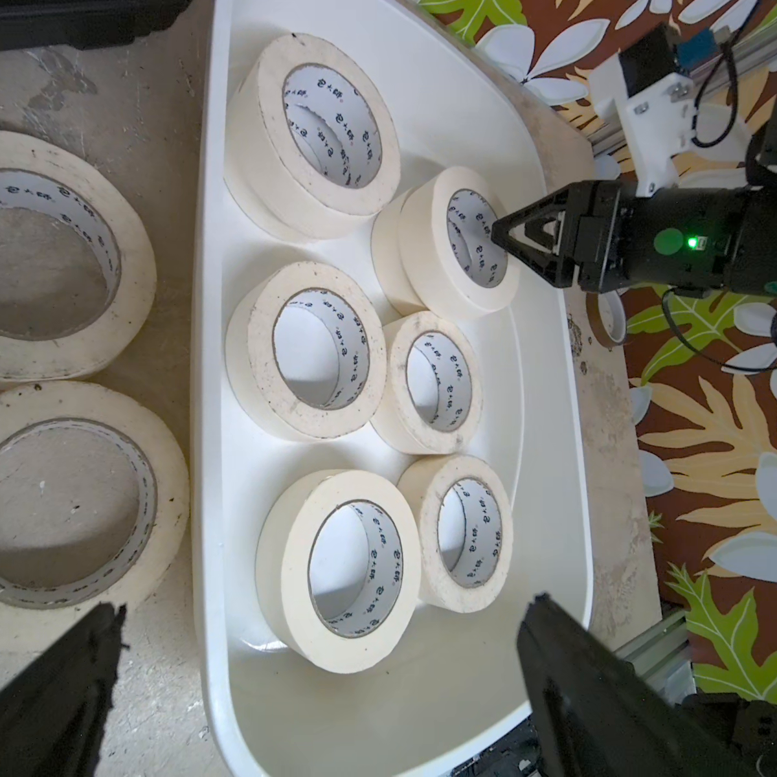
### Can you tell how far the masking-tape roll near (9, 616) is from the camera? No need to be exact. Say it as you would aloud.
One hundred eighty-six millimetres.

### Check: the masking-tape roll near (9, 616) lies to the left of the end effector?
Yes.

